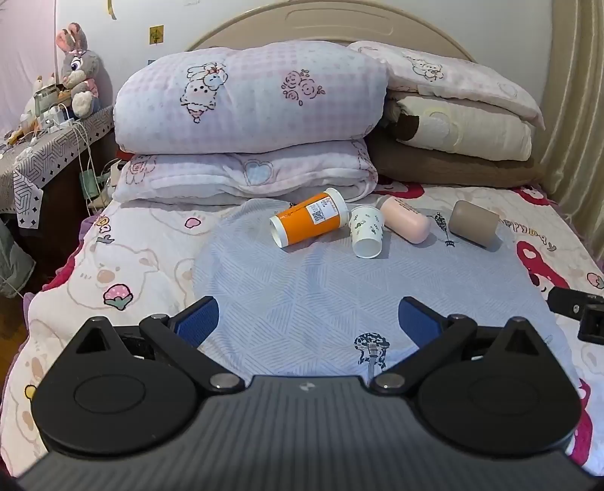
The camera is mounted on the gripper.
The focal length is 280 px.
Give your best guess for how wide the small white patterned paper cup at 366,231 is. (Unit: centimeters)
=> About 6 cm.
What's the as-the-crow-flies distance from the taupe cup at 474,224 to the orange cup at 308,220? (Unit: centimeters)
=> About 35 cm.
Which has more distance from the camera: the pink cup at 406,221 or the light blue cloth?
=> The pink cup.
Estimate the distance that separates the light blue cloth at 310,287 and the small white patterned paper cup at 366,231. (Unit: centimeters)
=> About 14 cm.
